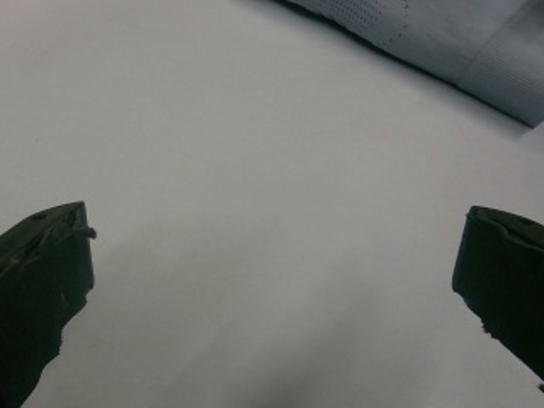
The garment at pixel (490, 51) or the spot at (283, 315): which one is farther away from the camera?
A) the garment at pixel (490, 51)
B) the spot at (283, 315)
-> A
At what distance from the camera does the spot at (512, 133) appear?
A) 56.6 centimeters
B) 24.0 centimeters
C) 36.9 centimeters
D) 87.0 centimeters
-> B
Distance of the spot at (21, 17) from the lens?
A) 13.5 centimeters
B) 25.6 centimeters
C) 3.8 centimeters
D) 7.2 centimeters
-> B
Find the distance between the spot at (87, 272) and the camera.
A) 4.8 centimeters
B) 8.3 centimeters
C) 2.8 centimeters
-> B
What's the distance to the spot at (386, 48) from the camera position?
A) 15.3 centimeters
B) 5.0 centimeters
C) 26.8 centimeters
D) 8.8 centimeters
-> C
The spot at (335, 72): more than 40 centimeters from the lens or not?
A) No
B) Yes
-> A
